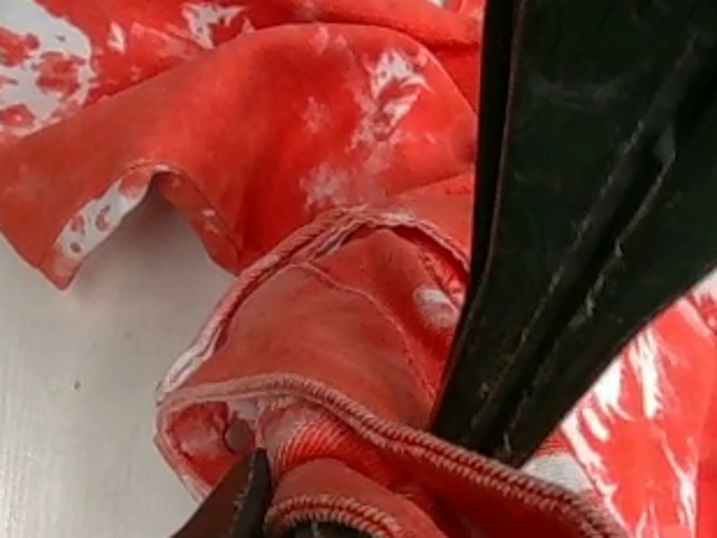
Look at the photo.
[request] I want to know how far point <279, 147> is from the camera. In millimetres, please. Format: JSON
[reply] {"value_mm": 345}
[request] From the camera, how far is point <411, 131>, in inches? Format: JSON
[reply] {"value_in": 13.4}
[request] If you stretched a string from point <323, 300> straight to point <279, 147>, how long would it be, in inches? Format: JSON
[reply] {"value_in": 6.9}
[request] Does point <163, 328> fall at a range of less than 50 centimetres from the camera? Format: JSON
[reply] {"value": true}
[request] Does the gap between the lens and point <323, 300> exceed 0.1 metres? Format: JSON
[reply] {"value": true}
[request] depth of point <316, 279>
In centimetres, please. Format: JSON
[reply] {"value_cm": 19.0}
